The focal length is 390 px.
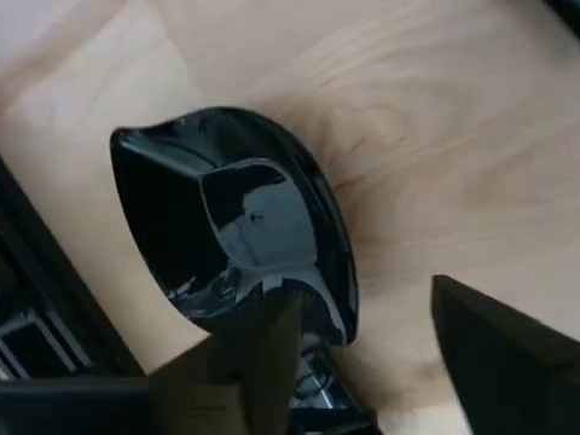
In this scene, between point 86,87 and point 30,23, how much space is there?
0.121 ft

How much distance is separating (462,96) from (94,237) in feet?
0.615

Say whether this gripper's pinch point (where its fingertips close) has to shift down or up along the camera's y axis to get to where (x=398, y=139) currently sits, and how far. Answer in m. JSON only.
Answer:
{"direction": "up", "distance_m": 0.048}

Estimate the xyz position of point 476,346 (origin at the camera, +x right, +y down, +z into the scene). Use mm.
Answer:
(38, 26, 76)

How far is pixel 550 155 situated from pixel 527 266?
0.040 meters

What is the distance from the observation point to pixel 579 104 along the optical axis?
4.24 inches

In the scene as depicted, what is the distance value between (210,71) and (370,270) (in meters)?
0.101

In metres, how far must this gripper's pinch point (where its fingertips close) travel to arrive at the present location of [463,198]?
0.054

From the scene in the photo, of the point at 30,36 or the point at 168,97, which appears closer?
the point at 168,97

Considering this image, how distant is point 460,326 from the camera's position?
0.083m

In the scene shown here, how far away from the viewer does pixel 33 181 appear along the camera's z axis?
0.229 meters

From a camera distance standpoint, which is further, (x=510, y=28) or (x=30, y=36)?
(x=30, y=36)

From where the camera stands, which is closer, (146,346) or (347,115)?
(347,115)

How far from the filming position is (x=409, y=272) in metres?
0.151

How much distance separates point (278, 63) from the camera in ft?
0.472

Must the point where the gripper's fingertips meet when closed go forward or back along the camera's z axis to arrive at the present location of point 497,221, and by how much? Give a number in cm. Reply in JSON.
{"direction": "forward", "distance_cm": 2.2}

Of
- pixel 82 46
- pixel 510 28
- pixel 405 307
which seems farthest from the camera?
pixel 82 46

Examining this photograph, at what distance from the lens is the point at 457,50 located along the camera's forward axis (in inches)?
4.61

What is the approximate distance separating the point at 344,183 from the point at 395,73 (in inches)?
1.71

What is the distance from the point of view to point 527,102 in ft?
0.373

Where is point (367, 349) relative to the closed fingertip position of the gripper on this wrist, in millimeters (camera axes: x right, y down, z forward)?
(15, 39, 65)

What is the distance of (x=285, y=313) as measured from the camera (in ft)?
0.276

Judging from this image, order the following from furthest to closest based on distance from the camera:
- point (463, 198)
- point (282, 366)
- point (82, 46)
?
point (82, 46)
point (463, 198)
point (282, 366)

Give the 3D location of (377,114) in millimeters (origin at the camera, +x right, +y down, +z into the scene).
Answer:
(31, -36, 135)

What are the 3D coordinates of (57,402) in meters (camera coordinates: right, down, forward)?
(-0.021, 0.017, 0.038)

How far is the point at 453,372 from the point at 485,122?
0.258ft

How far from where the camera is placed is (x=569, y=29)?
0.103m
